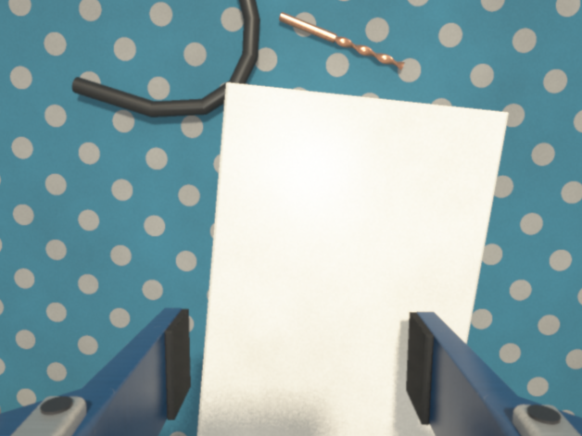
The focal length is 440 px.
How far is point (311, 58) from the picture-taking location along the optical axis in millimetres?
176

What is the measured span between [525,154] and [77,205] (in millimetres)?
187

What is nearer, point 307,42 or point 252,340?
point 252,340

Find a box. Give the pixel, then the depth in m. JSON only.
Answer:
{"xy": [337, 257], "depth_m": 0.127}

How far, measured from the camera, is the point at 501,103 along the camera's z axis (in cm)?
17.6

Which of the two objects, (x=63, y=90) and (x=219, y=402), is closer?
(x=219, y=402)

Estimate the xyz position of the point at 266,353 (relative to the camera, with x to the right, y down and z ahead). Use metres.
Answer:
(-0.007, 0.040, 0.133)

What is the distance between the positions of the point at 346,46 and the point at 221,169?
8.3 cm

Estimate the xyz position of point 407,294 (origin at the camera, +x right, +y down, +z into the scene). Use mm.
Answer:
(34, 22, 128)

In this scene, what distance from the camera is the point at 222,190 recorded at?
0.126 m

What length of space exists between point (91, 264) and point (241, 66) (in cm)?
10.6

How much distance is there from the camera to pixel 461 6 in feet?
0.560

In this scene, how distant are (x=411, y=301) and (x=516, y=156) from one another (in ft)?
0.294

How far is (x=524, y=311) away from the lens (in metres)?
0.189

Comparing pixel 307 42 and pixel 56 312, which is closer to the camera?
pixel 307 42

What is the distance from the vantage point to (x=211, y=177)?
0.185 m

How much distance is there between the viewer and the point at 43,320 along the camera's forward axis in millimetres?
198

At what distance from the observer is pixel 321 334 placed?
0.131 meters
